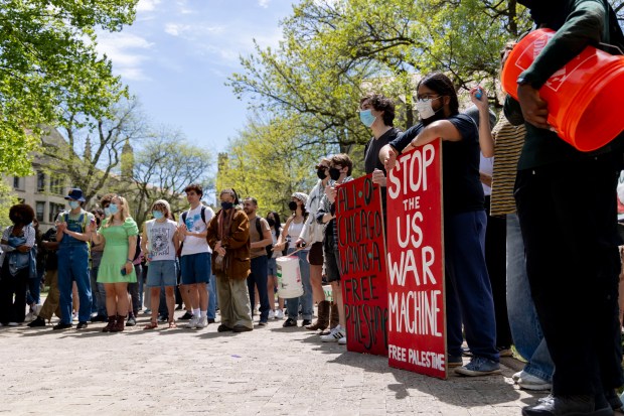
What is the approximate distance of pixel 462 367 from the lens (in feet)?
14.7

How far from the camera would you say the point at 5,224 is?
6297cm

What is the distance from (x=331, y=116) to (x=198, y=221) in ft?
53.5

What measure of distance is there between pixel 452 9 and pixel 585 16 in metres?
17.2

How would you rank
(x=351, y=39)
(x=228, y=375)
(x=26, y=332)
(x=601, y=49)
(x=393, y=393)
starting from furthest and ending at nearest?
(x=351, y=39)
(x=26, y=332)
(x=228, y=375)
(x=393, y=393)
(x=601, y=49)

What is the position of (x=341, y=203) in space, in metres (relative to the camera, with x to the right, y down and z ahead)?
(0.28, -0.04, 6.40)

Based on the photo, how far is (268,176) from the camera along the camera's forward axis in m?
37.7

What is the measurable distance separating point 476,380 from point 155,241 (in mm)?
7085

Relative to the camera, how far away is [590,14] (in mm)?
2691

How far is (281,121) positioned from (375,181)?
72.2 feet

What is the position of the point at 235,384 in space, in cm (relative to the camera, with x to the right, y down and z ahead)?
(-51, 118, 450)

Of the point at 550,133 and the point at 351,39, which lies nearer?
the point at 550,133

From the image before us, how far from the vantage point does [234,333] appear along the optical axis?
902 cm

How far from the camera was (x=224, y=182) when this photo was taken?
45969 millimetres

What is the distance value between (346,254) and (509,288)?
2257 mm

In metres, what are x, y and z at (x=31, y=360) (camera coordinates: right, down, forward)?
(-2.73, 1.48, 6.55)

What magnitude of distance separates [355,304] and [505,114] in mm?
3221

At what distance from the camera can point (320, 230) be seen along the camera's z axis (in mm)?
8500

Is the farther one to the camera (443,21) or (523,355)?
(443,21)

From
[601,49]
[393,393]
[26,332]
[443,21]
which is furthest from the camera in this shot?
[443,21]

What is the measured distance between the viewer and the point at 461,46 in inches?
715

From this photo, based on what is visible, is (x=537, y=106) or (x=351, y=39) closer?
(x=537, y=106)

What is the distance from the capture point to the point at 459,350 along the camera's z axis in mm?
4785
